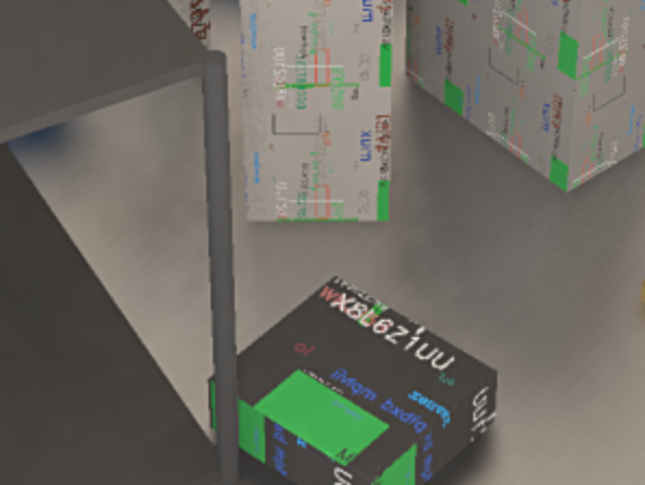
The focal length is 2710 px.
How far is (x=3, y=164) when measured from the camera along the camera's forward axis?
1.158m

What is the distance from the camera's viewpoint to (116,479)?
1.025 meters

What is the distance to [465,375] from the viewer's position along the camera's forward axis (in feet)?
3.390

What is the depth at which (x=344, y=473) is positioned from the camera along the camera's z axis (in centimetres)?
100.3
